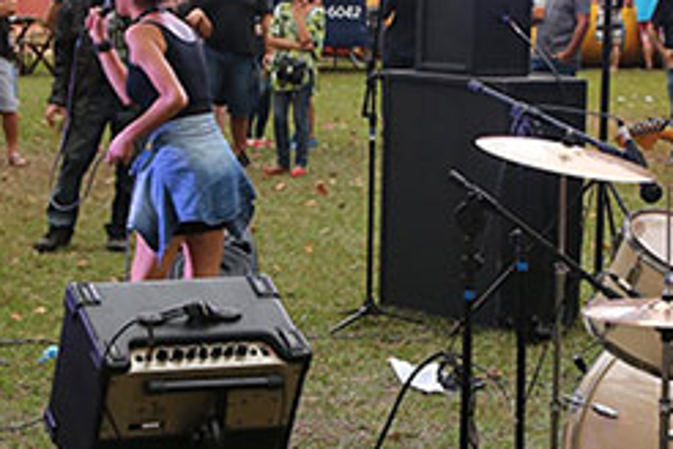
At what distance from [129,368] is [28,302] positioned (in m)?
5.03

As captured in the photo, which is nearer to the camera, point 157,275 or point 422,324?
point 157,275

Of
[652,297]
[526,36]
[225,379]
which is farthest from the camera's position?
[526,36]

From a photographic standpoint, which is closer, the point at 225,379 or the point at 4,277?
the point at 225,379

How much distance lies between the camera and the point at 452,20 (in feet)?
25.8

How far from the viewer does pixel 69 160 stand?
9981 millimetres

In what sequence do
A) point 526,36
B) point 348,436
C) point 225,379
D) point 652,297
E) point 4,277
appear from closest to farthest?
point 225,379, point 652,297, point 348,436, point 526,36, point 4,277

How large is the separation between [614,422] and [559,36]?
33.9 feet

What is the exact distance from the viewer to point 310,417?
646cm

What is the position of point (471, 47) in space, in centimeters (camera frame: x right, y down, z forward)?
(68, -89, 778)

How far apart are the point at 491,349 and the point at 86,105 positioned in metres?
3.99

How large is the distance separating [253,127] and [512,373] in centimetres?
914

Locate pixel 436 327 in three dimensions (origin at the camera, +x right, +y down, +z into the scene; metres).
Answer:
(0.51, 0.53, 7.97)

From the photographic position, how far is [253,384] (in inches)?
148

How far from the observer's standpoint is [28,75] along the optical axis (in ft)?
77.2

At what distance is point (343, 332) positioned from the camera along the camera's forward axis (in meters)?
7.86

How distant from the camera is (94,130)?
33.9 feet

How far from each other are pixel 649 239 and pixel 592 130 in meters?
7.85

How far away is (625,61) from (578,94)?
19.9 metres

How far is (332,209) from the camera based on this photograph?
1156 cm

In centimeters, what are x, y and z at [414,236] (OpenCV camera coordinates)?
(41, 6, 809)

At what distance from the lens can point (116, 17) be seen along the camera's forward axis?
6.95 m

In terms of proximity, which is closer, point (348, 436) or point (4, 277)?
point (348, 436)
